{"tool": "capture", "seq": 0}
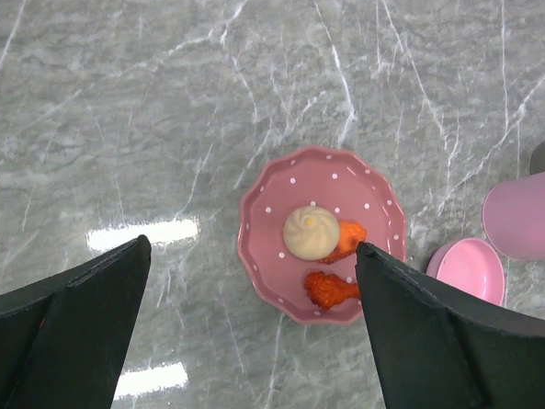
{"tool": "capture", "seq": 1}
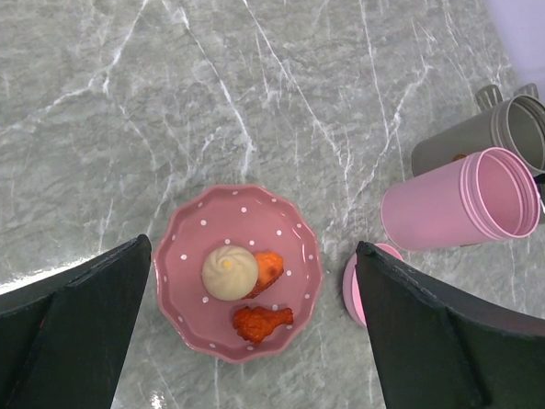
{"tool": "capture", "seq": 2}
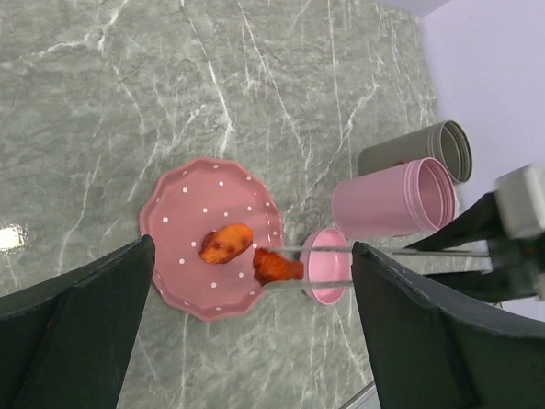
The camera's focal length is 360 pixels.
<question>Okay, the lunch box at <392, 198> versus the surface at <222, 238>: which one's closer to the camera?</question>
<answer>surface at <222, 238></answer>
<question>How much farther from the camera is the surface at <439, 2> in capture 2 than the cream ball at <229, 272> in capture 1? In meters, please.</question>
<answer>0.517</answer>
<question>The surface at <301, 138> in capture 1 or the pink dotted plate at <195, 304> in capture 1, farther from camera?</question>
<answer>surface at <301, 138> in capture 1</answer>
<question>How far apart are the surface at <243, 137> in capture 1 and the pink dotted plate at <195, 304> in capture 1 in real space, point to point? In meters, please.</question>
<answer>0.213</answer>
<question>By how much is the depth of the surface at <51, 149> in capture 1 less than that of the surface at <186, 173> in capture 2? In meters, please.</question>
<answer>0.060</answer>
